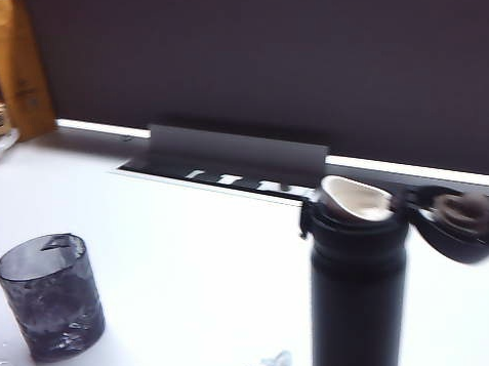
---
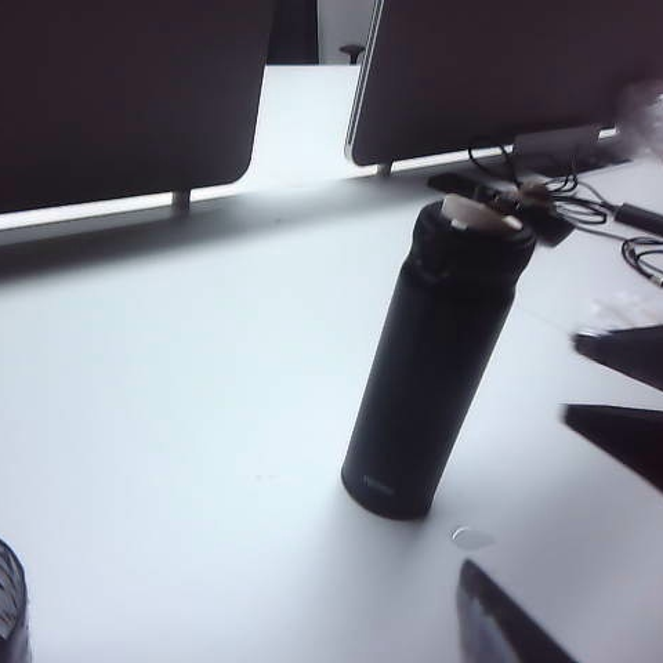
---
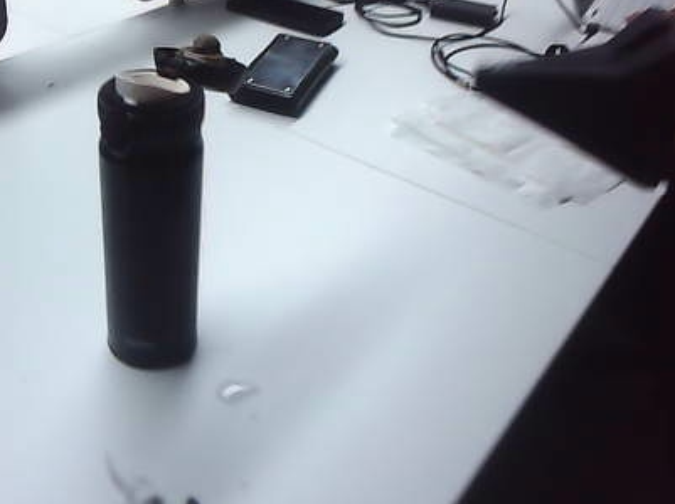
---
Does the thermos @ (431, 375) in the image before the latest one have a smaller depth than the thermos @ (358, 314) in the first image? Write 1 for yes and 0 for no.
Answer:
0
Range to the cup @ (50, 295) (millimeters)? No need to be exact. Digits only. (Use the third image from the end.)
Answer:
415
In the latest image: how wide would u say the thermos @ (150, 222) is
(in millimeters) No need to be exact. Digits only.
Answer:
60
